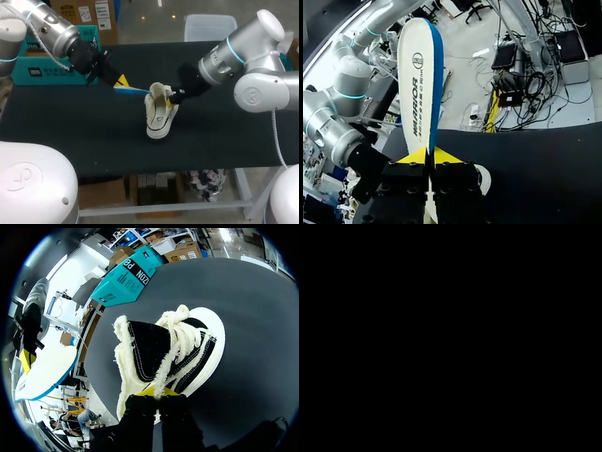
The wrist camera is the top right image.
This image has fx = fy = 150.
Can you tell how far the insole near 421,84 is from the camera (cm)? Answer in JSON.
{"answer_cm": 10.7}
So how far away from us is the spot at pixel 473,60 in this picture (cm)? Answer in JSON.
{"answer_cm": 202.1}
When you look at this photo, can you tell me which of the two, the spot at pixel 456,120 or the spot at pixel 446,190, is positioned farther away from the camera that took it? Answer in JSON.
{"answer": "spot at pixel 456,120"}
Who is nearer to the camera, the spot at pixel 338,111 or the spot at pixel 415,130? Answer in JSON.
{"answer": "spot at pixel 415,130"}
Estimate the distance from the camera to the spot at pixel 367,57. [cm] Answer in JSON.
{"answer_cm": 120.8}
